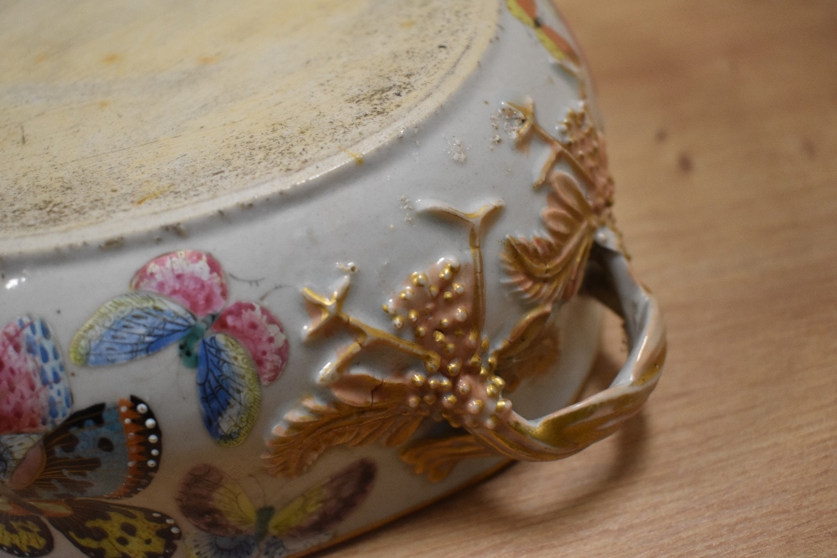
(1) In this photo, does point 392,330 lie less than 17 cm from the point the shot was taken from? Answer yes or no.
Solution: No
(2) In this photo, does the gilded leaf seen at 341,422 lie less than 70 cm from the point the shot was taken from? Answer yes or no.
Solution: Yes
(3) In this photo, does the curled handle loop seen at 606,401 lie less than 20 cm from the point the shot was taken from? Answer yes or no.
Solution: No
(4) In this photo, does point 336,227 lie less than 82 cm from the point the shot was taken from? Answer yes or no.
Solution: Yes
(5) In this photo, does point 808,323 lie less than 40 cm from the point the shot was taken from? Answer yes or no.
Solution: No
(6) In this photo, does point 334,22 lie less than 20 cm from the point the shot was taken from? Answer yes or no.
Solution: No
